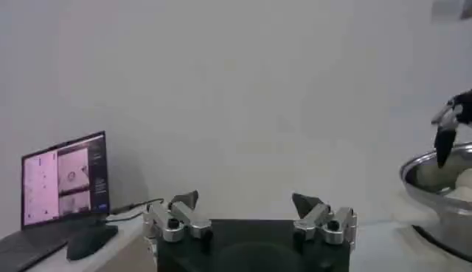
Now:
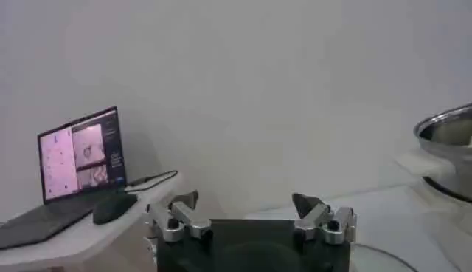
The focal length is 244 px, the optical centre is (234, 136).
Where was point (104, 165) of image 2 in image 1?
[87, 191]
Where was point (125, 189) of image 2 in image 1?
[107, 218]
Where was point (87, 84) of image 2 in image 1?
[78, 107]
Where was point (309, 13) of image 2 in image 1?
[299, 48]
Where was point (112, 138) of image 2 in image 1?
[98, 163]
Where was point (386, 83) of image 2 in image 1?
[374, 118]
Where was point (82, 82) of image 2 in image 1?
[73, 104]
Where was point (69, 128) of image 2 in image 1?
[55, 151]
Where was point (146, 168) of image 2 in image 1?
[132, 194]
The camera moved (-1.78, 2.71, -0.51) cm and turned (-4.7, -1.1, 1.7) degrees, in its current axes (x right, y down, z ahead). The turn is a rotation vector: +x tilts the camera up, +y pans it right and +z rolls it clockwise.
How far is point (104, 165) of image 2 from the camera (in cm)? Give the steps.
Match in image 1: (87, 191)
Lens distortion: small
Corrected for the turn = (87, 191) rotated by (4.7, 1.1, -1.7) degrees = (97, 174)
Parallax in y = 174 - 165 = 9 px, too small to triangulate
Depth ≈ 74.1 cm
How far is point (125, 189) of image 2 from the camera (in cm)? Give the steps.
Match in image 1: (107, 218)
Lens distortion: small
Corrected for the turn = (107, 218) rotated by (4.7, 1.1, -1.7) degrees = (118, 199)
Parallax in y = 199 - 189 = 10 px
Pixels from centre = 199 - 136 = 63 px
Depth = (focal length · move down - pixels from centre · move ahead) / parallax = (244 · 2.71 - 63 · (-0.51)) / 10 = (661.24 - (-32.13)) / 10 = 693.37 / 10 = 69.3 cm
